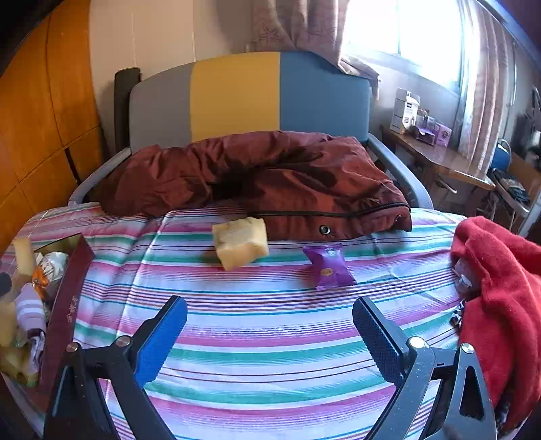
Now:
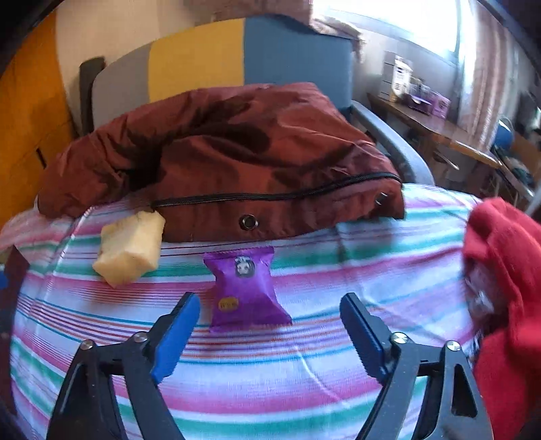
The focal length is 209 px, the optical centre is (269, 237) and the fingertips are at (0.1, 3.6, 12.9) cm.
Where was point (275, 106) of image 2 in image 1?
[337, 156]
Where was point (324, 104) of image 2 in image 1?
[364, 155]
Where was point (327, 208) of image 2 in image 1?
[368, 223]
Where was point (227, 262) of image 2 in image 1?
[320, 250]
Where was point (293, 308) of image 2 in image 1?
[356, 278]
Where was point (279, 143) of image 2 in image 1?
[341, 182]
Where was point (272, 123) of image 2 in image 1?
[338, 169]
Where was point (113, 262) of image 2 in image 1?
[238, 249]
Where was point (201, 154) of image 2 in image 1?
[291, 183]
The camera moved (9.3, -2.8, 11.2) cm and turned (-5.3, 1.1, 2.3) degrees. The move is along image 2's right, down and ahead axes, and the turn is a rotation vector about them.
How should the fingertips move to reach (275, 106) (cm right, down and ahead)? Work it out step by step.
Match in image 1: (337, 156)
Lens distortion: too large to triangulate
Estimated depth ≈ 18.2 cm
Right of the camera ≈ 0.6 cm
Down from the camera ≈ -13.3 cm
From the fingertips = (right, down, depth) - fingertips = (0.6, -13.3, 18.2) - (0.1, 3.6, 12.9) = (0.5, -16.9, 5.3) cm
Between the fingers? no
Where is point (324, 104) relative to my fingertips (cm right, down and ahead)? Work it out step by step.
Match in image 1: (364, 155)
Lens distortion: too large to triangulate
Estimated depth ≈ 19.6 cm
Right of the camera ≈ 6.3 cm
Down from the camera ≈ -15.1 cm
From the fingertips = (right, down, depth) - fingertips = (6.3, -15.1, 19.6) - (0.1, 3.6, 12.9) = (6.2, -18.7, 6.7) cm
Between the fingers? no
